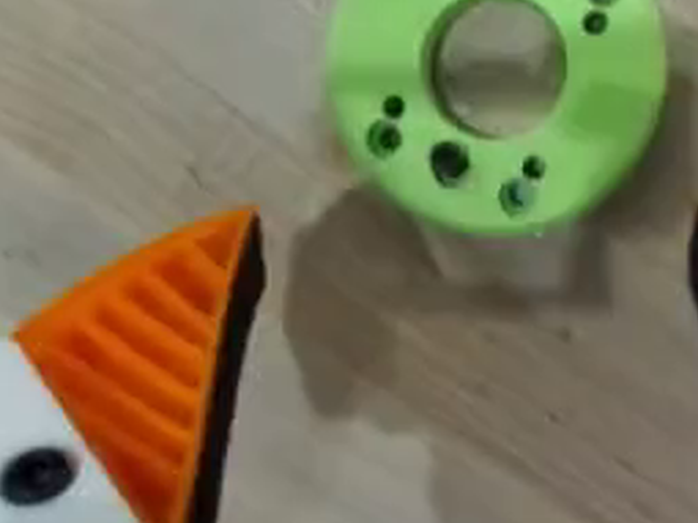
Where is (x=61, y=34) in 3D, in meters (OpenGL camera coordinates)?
(-0.083, 0.067, -0.303)

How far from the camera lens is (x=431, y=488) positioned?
0.293 m

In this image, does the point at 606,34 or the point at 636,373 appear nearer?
the point at 606,34

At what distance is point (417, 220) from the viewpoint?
0.287 m

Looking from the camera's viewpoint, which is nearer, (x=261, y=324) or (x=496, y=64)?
(x=496, y=64)

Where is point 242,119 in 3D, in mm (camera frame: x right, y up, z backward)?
(-30, 41, -295)

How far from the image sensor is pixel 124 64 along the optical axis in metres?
0.300

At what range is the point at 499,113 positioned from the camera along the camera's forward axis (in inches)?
10.88

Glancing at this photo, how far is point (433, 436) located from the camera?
0.957 ft

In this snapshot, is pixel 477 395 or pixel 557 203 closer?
pixel 557 203

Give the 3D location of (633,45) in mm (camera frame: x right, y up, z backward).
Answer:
(74, 56, -251)

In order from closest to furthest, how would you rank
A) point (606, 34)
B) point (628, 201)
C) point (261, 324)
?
point (606, 34), point (628, 201), point (261, 324)

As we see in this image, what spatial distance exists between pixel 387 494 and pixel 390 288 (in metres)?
0.061

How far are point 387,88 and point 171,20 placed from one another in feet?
0.239

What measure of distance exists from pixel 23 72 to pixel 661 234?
0.629 ft

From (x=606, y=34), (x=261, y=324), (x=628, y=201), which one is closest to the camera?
(x=606, y=34)

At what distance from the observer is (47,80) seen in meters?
0.305

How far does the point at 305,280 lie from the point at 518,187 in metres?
0.071

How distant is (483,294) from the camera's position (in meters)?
0.285

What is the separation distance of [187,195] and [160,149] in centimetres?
1.6

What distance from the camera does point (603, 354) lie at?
0.279 meters

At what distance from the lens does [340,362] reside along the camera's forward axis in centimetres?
29.5

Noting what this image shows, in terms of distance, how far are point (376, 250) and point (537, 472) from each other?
79mm
